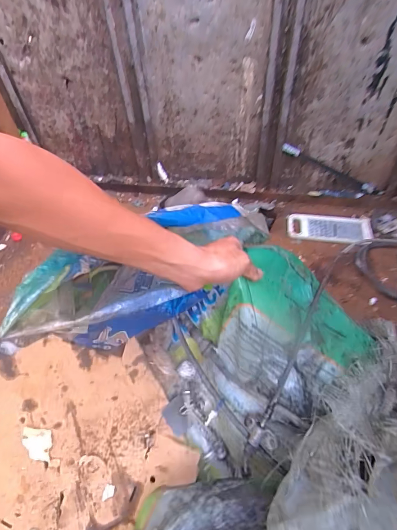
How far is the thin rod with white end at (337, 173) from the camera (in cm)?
110.3
